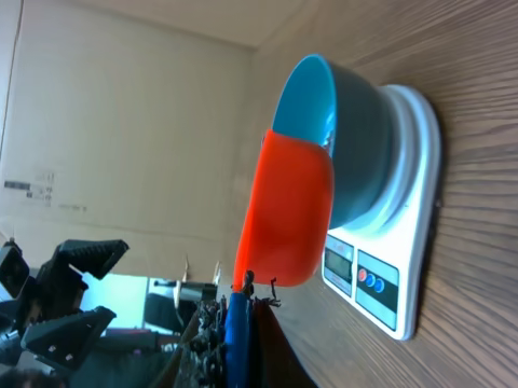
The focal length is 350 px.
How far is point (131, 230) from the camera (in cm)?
108.4
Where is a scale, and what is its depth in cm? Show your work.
Location: (372, 260)
Edges: (364, 315), (403, 86)
Span in the image = sqrt((403 - 364)**2 + (315 - 86)**2) = 232 px
True span ~ 21.5 cm
Distance from the camera = focal length * true span / span in the image = 350 * 21.5 / 232 = 32.4 cm
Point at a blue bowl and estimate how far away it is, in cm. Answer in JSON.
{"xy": [343, 112], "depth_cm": 25.3}
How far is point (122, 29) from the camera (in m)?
0.949
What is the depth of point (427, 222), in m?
0.278
